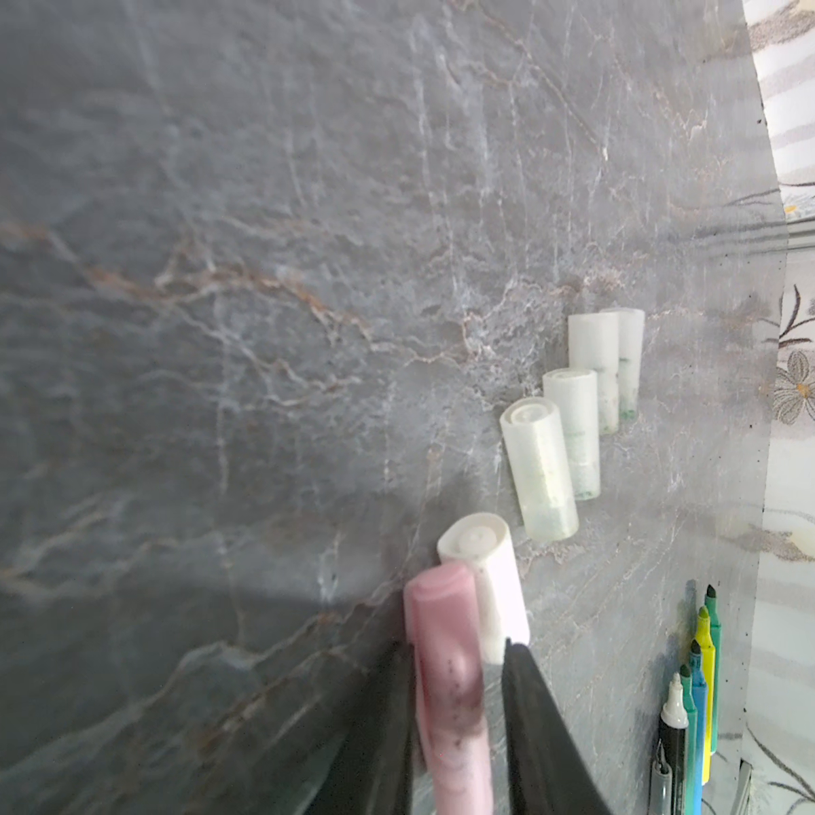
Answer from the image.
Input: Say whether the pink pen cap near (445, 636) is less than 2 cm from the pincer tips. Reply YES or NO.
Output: YES.
